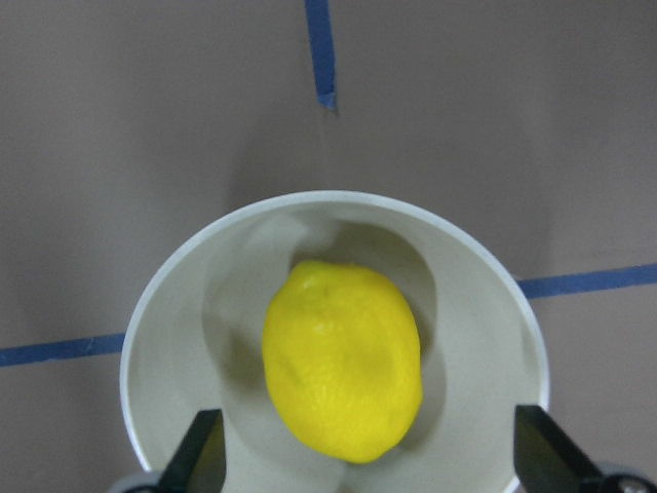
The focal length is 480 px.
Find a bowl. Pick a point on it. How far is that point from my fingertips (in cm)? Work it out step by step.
Where the fingertips would meet: at (365, 418), depth ≈ 16.0 cm
Bowl: at (165, 309), depth ≈ 17.6 cm
Ahead = object depth - fingertip depth = 17.6 - 16.0 = 1.6 cm
Right of the fingertips ≈ -7.3 cm
Down from the fingertips ≈ -3.4 cm
Distance = √(ahead² + right² + down²) = √(1.6² + (-7.3)² + (-3.4)²) = 8.2 cm
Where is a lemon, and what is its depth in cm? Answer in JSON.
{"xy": [341, 359], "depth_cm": 18.3}
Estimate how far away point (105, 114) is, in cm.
21.6
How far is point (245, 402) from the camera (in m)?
0.23
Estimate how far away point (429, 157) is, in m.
0.22
